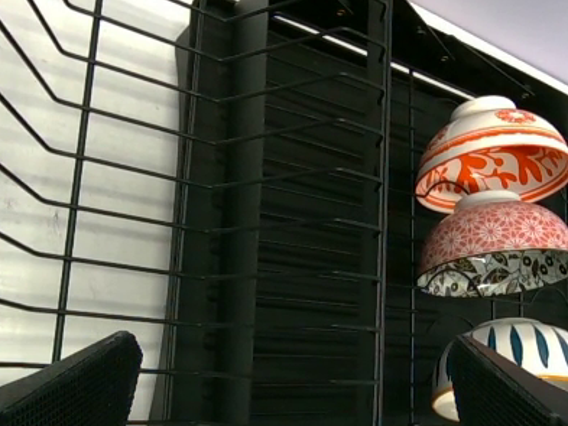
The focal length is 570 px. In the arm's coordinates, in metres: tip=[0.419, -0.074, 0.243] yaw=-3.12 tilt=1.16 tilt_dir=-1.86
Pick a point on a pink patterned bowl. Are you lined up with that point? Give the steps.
Pink patterned bowl: pixel (500, 244)
Spot straight below the gripper: (85, 362)
Error right in the picture ≈ 0.211 m
Error up in the picture ≈ 0.075 m
Picture right, in the arm's axes = (cos(yaw), sin(yaw)) = (cos(-3.12), sin(-3.12)) = (-1.000, -0.022)
Picture up, in the arm's axes = (-sin(yaw), cos(yaw)) = (0.022, -1.000)
Move = error right × picture right + error up × picture up = 0.211 × (-1.000, -0.022) + 0.075 × (0.022, -1.000) = (-0.209, -0.080) m
Goal = tip + move = (0.419, -0.074) + (-0.209, -0.080) = (0.210, -0.154) m
Length of the move = √((-0.209)² + (-0.080)²) = 0.224 m
Lined up (within 0.02 m)? 0.224 ≥ 0.02, so no
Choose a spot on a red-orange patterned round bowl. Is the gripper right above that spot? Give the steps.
Red-orange patterned round bowl: pixel (495, 145)
Spot straight below the gripper: (85, 362)
Error right in the picture ≈ 0.213 m
Error up in the picture ≈ 0.143 m
Picture right, in the arm's axes = (cos(yaw), sin(yaw)) = (cos(-3.12), sin(-3.12)) = (-1.000, -0.022)
Picture up, in the arm's axes = (-sin(yaw), cos(yaw)) = (0.022, -1.000)
Move = error right × picture right + error up × picture up = 0.213 × (-1.000, -0.022) + 0.143 × (0.022, -1.000) = (-0.210, -0.148) m
Goal = tip + move = (0.419, -0.074) + (-0.210, -0.148) = (0.209, -0.222) m
Length of the move = √((-0.210)² + (-0.148)²) = 0.257 m
Lined up (within 0.02 m)? 0.257 ≥ 0.02, so no
